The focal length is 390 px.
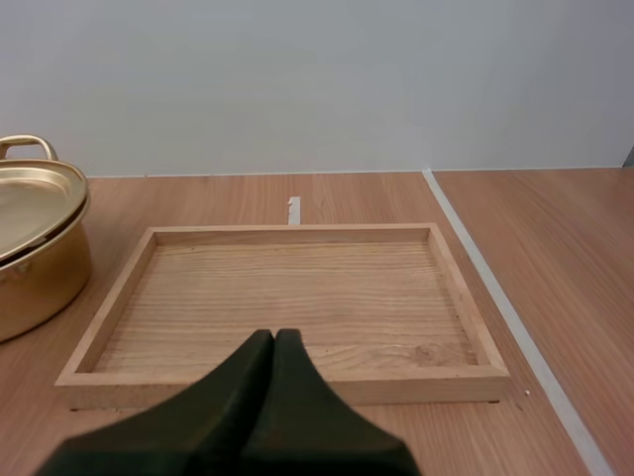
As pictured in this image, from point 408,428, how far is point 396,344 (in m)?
0.054

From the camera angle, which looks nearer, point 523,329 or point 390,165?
point 523,329

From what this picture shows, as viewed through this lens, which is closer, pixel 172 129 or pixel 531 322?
pixel 531 322

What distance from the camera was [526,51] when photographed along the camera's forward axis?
0.398m

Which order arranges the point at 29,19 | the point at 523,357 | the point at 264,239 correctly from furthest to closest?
the point at 29,19 > the point at 264,239 > the point at 523,357

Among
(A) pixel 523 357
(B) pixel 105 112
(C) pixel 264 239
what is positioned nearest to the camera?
(A) pixel 523 357

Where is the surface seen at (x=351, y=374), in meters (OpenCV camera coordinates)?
(0.018, 0.076, 0.219)

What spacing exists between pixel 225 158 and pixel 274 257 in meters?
0.192

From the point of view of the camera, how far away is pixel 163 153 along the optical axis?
458 millimetres

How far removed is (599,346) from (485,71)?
29.5cm

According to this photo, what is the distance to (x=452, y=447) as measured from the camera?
20.9 centimetres

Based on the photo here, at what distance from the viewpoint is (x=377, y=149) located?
464 millimetres

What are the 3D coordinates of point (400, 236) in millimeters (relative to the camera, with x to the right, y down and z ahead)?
(73, -5, 344)

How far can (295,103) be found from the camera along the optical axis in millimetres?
425

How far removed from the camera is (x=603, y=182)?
456 mm

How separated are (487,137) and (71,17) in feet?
1.502

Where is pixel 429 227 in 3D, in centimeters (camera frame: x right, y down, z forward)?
(9.7, -1.3, 34.0)

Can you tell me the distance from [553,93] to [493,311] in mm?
290

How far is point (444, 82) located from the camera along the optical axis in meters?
0.416

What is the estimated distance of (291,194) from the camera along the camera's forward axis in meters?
0.436

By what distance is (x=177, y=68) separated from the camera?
0.398 m

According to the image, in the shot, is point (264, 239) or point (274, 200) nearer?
point (264, 239)

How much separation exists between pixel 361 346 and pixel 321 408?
194 mm
